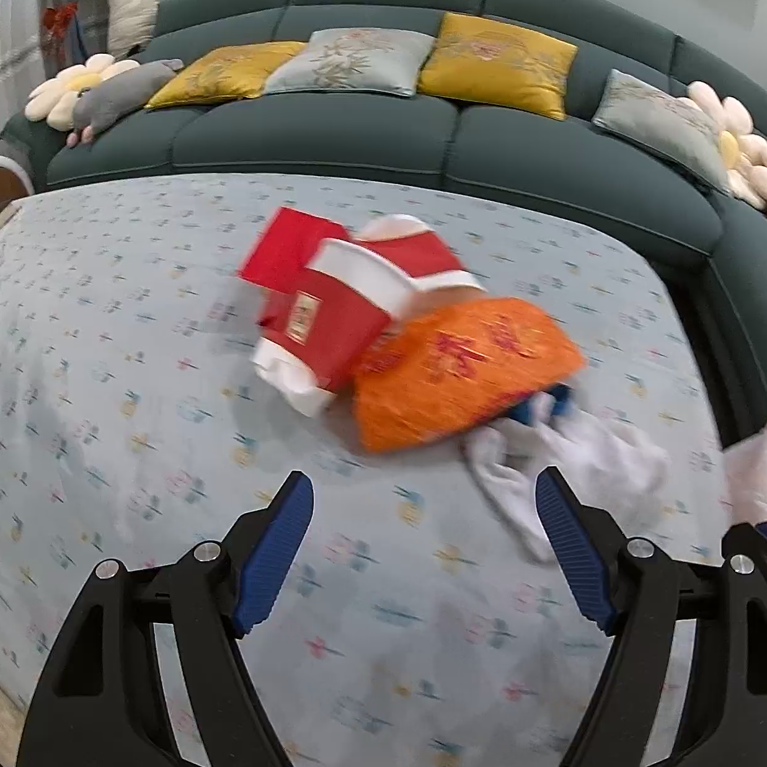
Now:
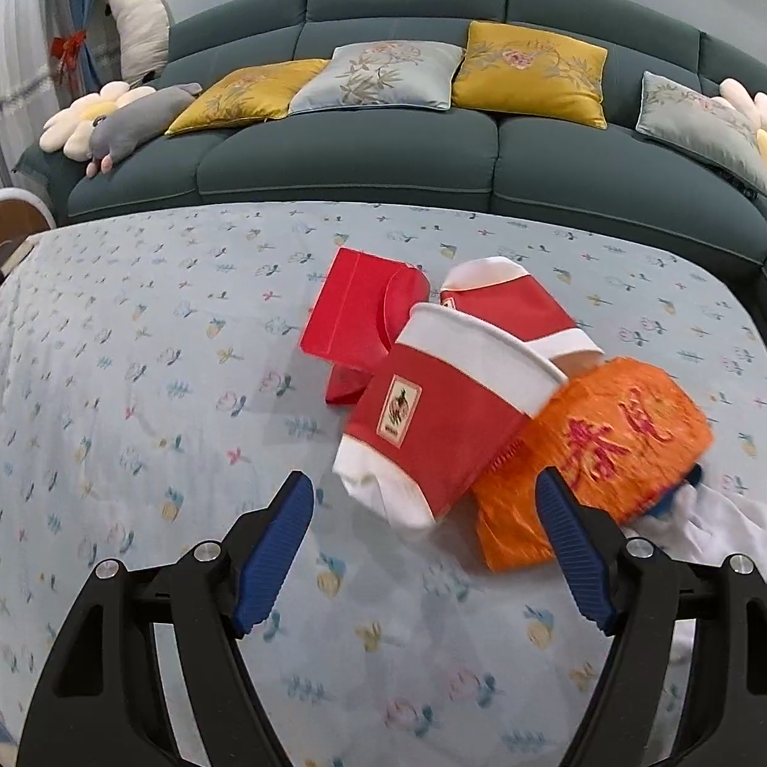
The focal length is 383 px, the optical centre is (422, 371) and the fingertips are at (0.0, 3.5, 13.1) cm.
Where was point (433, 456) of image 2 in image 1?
[323, 349]
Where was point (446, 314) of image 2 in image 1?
[343, 246]
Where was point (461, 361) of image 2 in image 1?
[348, 277]
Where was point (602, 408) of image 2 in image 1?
[468, 326]
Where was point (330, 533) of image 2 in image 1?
[249, 419]
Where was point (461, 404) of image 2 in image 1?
[342, 307]
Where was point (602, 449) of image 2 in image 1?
[463, 355]
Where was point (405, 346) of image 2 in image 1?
[310, 269]
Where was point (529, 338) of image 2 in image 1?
[419, 274]
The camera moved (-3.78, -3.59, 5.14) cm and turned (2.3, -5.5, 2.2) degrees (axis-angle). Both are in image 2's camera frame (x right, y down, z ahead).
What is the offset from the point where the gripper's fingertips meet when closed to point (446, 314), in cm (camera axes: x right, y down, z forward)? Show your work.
In image 1: (343, 246)
Lens distortion: too large to triangulate
Depth ≈ 14.9 cm
Right of the camera = (x - centre x) · depth / focal length = (446 - 422) · 14.9 / 383 = 0.9 cm
Down from the camera = (y - centre y) · depth / focal length = (314 - 371) · 14.9 / 383 = -2.2 cm
From the fingertips = (right, down, depth) - fingertips = (0.9, -2.2, 14.9) - (0.0, 3.5, 13.1) = (0.9, -5.7, 1.8) cm
Would closing now pinch that exact spot? no
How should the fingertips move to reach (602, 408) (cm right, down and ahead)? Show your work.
In image 1: (468, 326)
Lens distortion: too large to triangulate
Depth ≈ 16.6 cm
Right of the camera ≈ 8.6 cm
Down from the camera ≈ 1.8 cm
From the fingertips = (right, down, depth) - fingertips = (8.6, 1.8, 16.6) - (0.0, 3.5, 13.1) = (8.6, -1.7, 3.5) cm
Would closing now pinch that exact spot? no
